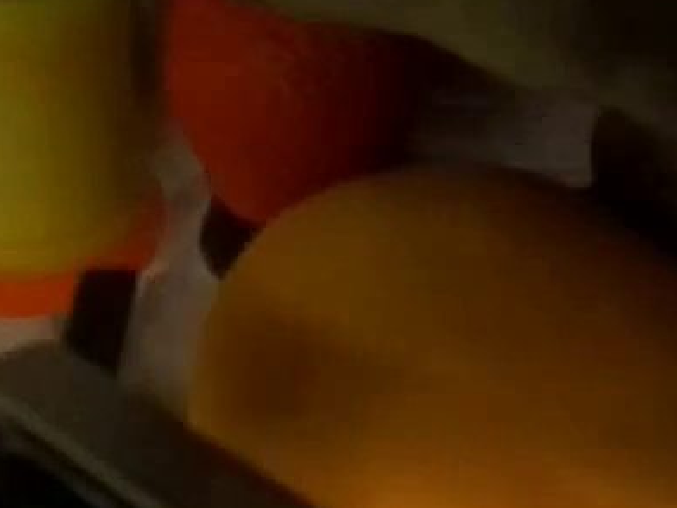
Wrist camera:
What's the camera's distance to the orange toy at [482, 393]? 15.7 cm
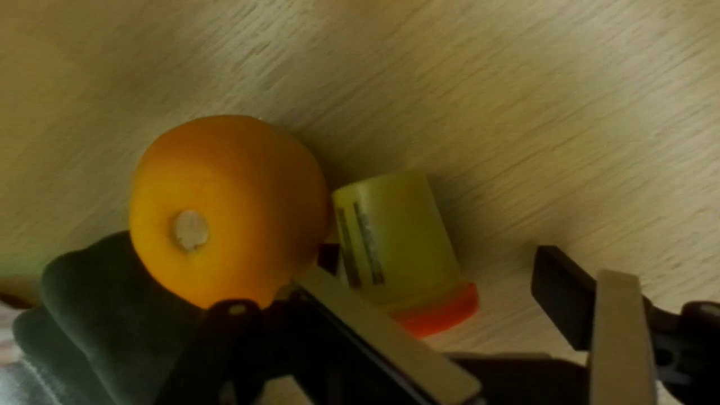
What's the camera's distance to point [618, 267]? 16.7 cm
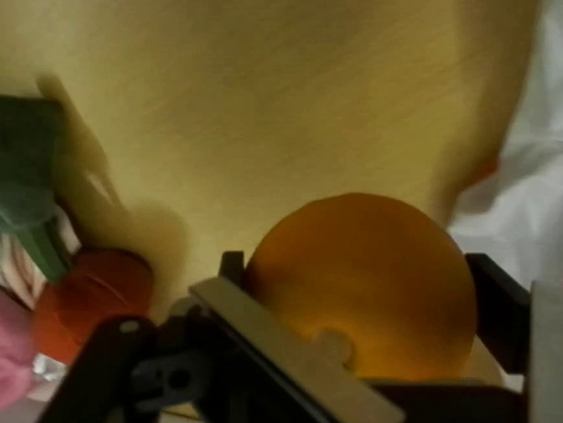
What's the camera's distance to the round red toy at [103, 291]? 30.4 cm
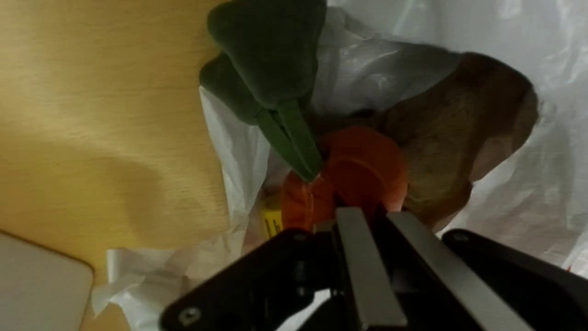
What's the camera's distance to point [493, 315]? 7.5 cm
